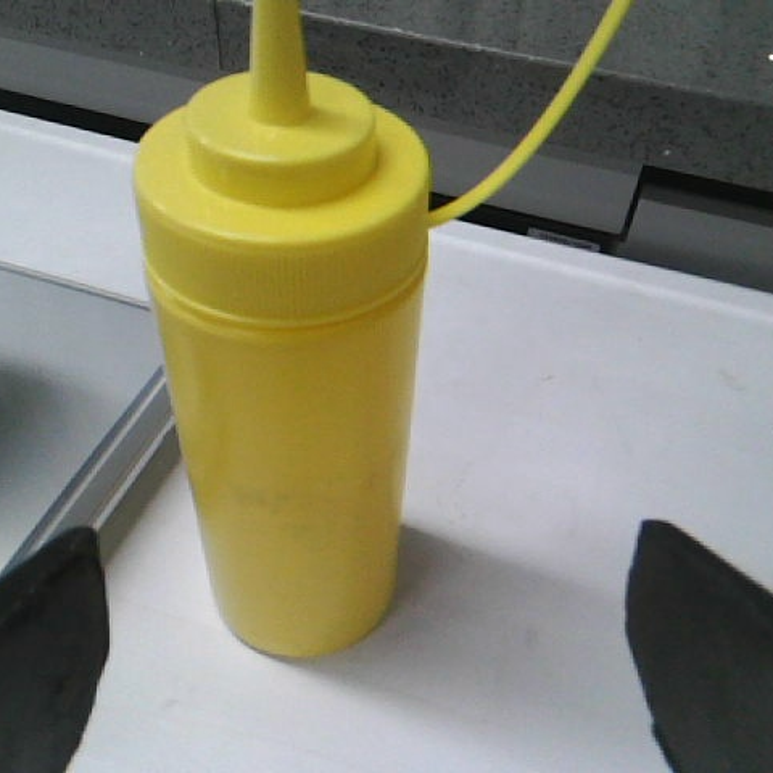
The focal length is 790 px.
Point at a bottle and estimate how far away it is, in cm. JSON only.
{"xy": [284, 186], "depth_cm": 14.2}
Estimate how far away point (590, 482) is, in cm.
30.8
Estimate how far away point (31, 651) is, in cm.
9.0
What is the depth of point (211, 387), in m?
0.16
